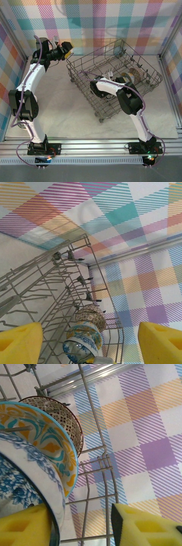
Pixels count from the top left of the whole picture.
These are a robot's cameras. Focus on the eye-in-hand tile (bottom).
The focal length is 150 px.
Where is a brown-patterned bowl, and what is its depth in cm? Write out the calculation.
Position in the image: (65, 415)
Opposite edges: (35, 395), (83, 441)
Span in the image = √((83 - 35)² + (441 - 395)²) = 66 px
True span ≈ 9.1 cm
Distance = focal length × true span / span in the image = 150 × 9.1 / 66 = 20.7 cm
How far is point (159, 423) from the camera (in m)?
0.480
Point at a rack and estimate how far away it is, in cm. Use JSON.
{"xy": [106, 477], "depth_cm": 51.1}
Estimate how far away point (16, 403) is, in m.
0.121
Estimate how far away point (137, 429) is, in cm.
49.8
